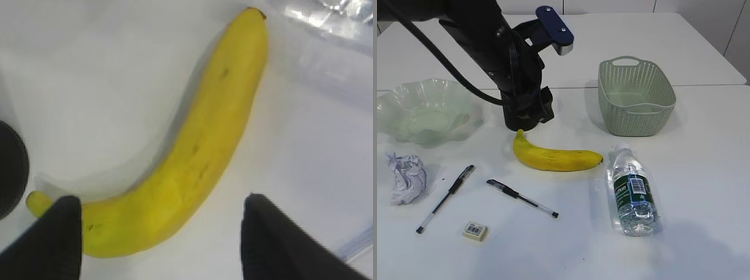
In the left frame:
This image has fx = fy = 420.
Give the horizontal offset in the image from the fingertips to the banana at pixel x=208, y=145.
2.9 cm right.
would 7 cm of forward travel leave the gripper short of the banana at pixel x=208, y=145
Yes.
